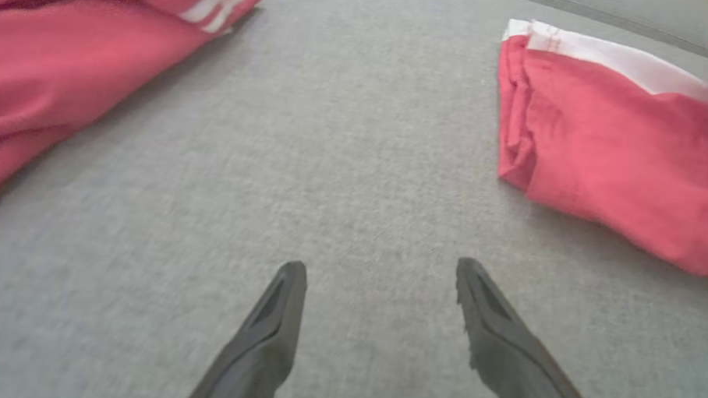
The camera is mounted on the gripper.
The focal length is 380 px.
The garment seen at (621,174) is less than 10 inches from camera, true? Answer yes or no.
Yes
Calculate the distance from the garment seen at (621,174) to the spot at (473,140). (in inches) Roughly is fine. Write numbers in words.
Three inches
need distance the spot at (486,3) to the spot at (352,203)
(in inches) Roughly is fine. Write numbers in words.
Ten inches
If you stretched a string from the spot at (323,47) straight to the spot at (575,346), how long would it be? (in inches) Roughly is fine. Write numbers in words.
Eight inches
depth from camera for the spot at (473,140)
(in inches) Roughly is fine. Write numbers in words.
Seven inches
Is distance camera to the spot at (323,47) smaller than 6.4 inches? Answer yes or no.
No
